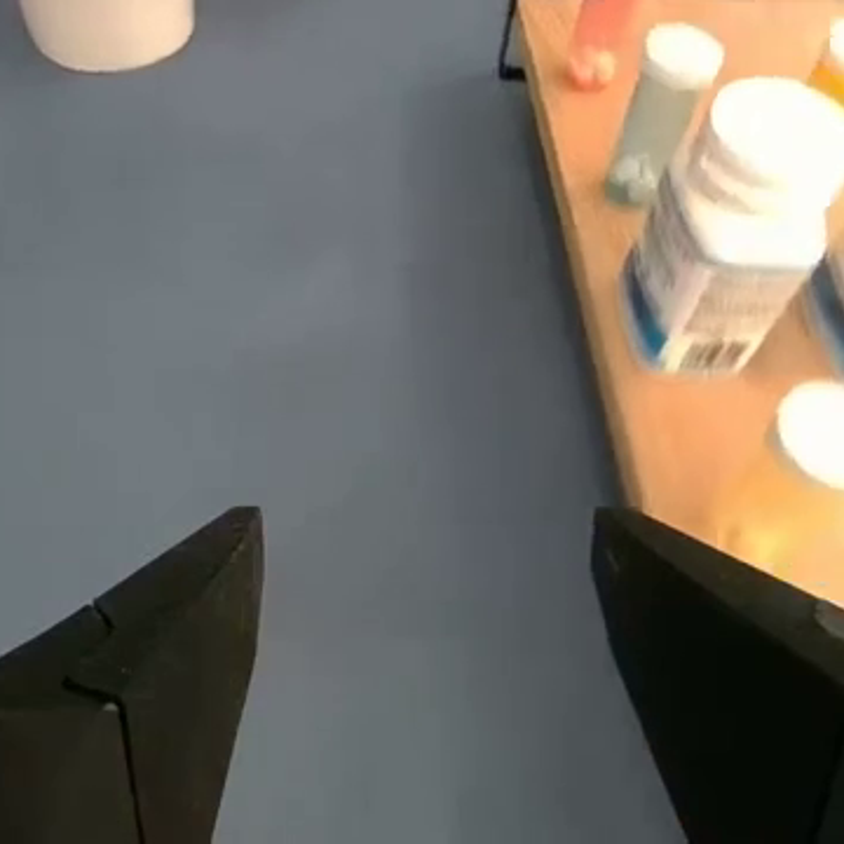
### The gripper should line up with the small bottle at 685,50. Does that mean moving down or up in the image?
up

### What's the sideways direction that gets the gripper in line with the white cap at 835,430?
right

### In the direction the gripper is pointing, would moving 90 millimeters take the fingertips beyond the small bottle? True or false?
false

